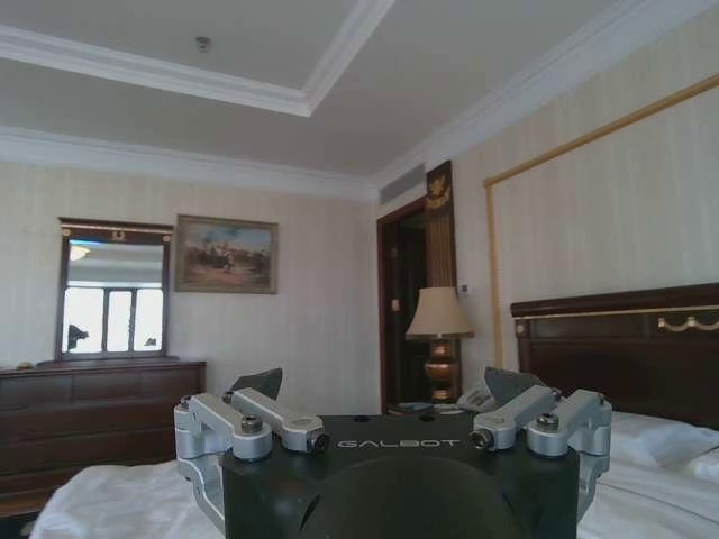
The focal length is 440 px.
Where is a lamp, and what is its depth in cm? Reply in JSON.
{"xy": [438, 326], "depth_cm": 279.0}
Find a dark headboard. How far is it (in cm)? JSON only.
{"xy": [629, 338], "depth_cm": 196.8}
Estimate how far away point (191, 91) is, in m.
2.65
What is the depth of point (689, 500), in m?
0.94
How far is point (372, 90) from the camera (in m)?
2.72
